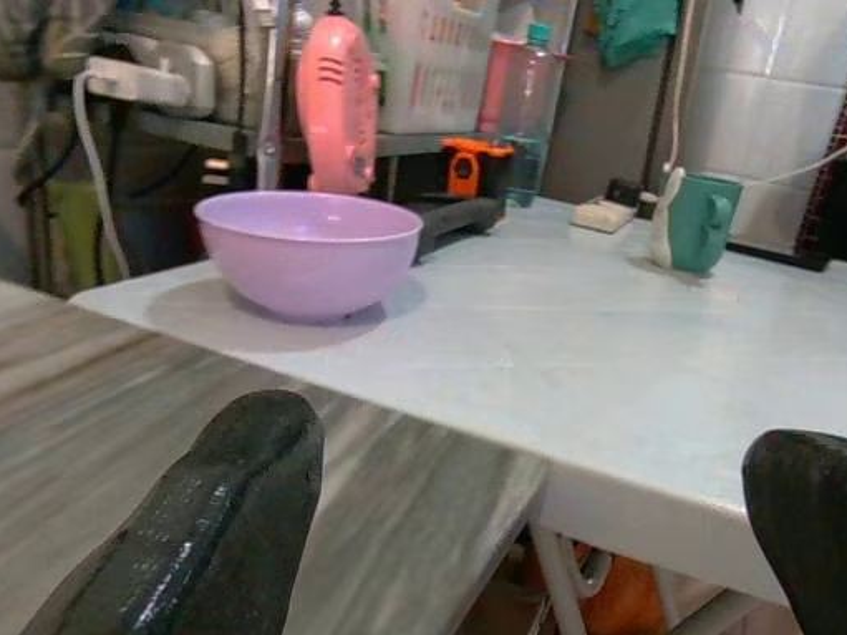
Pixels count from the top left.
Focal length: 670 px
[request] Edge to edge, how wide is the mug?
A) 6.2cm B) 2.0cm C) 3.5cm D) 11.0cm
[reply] A) 6.2cm
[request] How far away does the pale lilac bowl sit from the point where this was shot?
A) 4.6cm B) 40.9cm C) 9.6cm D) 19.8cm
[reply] B) 40.9cm
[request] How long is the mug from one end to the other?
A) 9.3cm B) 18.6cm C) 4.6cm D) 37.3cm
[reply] A) 9.3cm
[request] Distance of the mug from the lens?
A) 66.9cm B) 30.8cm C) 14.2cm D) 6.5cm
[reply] A) 66.9cm
